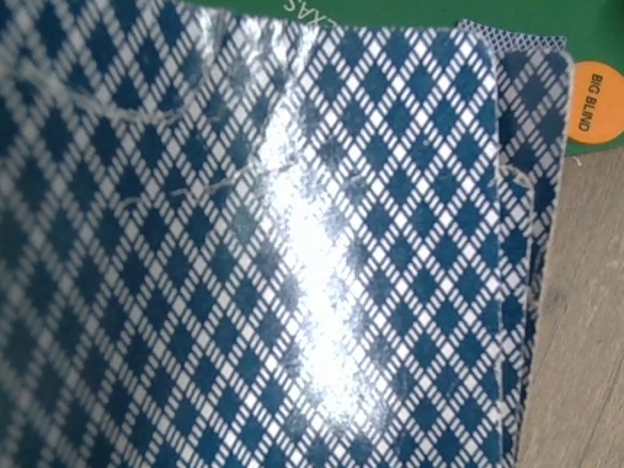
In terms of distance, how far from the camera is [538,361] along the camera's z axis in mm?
302

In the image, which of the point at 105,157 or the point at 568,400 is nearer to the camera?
the point at 105,157

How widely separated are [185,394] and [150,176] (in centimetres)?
2.1

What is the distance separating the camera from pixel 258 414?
0.054 metres

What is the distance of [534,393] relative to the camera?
29.9 cm

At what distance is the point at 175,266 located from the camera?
0.182ft

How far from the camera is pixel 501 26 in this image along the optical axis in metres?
0.337

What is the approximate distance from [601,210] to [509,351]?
0.985 feet

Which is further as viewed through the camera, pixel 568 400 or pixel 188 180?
pixel 568 400

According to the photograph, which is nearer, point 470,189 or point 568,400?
point 470,189

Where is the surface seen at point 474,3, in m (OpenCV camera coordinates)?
(0.095, -0.134, 0.340)

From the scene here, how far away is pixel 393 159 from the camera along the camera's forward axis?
5.5 centimetres

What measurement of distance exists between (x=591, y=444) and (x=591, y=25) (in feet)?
0.778

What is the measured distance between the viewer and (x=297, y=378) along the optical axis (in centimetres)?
5.4

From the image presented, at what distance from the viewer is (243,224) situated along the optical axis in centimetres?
5.5

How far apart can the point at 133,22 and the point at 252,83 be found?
1.2cm

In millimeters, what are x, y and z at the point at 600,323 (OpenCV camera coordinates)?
(158, 49, 305)

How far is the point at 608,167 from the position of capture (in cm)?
32.2

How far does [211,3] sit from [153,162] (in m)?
0.321

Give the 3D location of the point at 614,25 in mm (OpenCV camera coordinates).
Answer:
(176, -121, 335)
